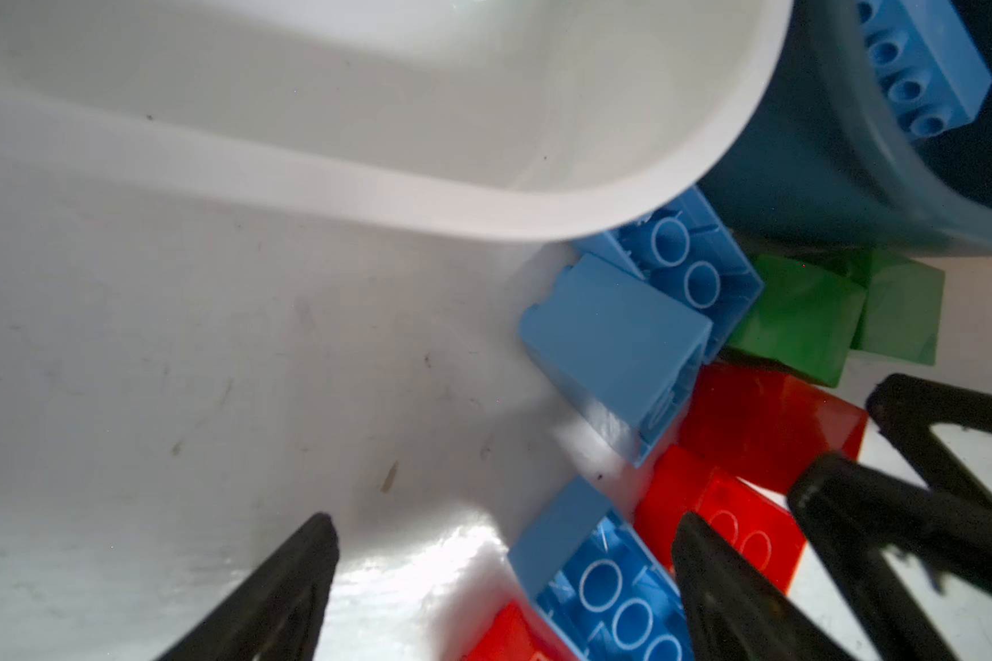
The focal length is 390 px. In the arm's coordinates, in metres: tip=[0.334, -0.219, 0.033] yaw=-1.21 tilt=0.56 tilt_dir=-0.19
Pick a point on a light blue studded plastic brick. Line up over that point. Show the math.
Light blue studded plastic brick: pixel (927, 64)
Going straight down, the gripper lands at: (474, 490)
Error right in the image ≈ 0.146 m
Error up in the image ≈ 0.127 m
Image right, in the arm's axes = (cos(yaw), sin(yaw)) = (cos(-1.21), sin(-1.21)) = (0.353, -0.936)
Image up, in the arm's axes = (-sin(yaw), cos(yaw)) = (0.936, 0.353)
Move = error right × image right + error up × image up = 0.146 × (0.353, -0.936) + 0.127 × (0.936, 0.353) = (0.170, -0.092) m
Target = tip + move = (0.334, -0.219) + (0.170, -0.092) = (0.504, -0.311) m
Distance to move = √(0.170² + (-0.092)²) = 0.193 m
Lined up to begin with (within 0.02 m)? 0.193 ≥ 0.02, so no
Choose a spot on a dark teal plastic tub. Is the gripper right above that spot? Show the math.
Dark teal plastic tub: pixel (821, 175)
Going straight down, the gripper lands at: (474, 490)
Error right in the image ≈ 0.067 m
Error up in the image ≈ 0.078 m
Image right, in the arm's axes = (cos(yaw), sin(yaw)) = (cos(-1.21), sin(-1.21)) = (0.353, -0.936)
Image up, in the arm's axes = (-sin(yaw), cos(yaw)) = (0.936, 0.353)
Move = error right × image right + error up × image up = 0.067 × (0.353, -0.936) + 0.078 × (0.936, 0.353) = (0.097, -0.035) m
Target = tip + move = (0.334, -0.219) + (0.097, -0.035) = (0.431, -0.254) m
Distance to move = √(0.097² + (-0.035)²) = 0.103 m
Lined up (within 0.02 m)? 0.103 ≥ 0.02, so no
